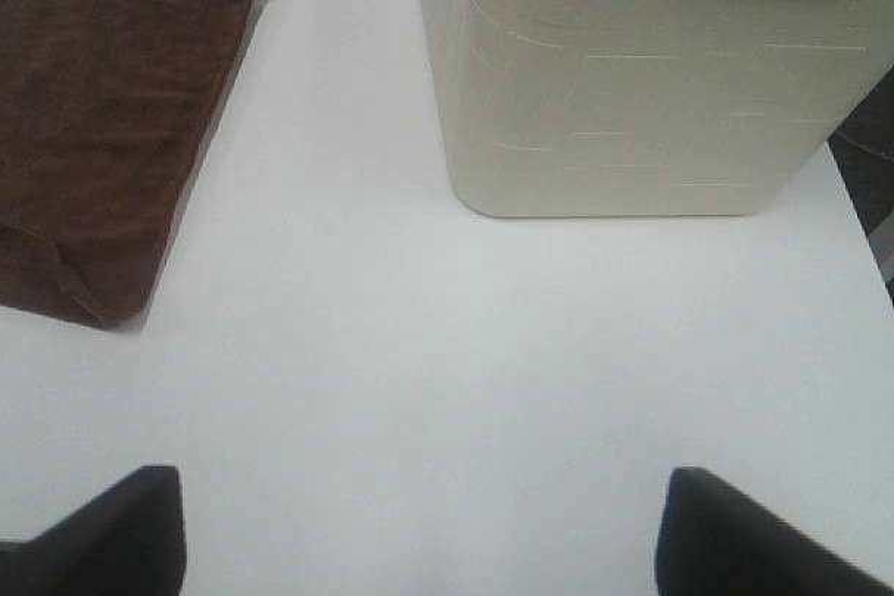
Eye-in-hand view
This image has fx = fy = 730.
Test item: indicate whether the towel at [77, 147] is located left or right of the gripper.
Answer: left
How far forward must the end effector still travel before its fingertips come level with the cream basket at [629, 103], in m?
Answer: approximately 0.292 metres
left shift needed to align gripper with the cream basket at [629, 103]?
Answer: no
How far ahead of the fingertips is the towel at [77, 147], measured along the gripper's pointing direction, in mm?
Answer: approximately 377 millimetres
